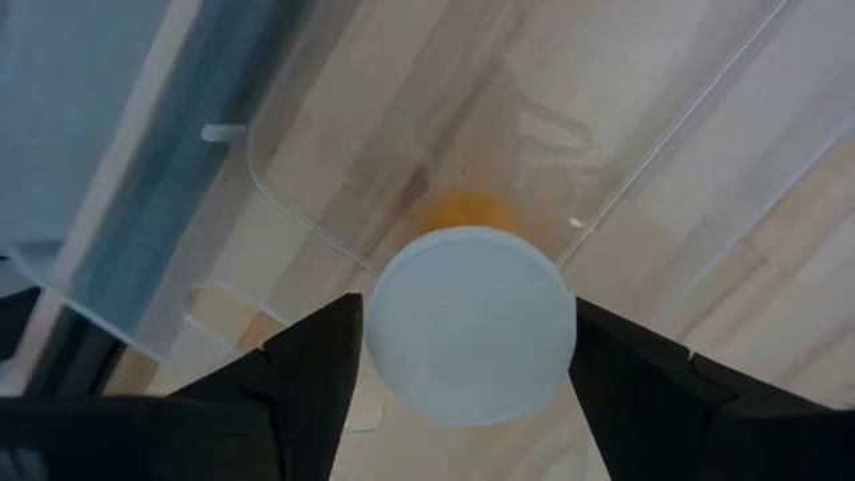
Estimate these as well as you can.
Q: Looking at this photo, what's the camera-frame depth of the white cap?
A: About 8.3 cm from the camera.
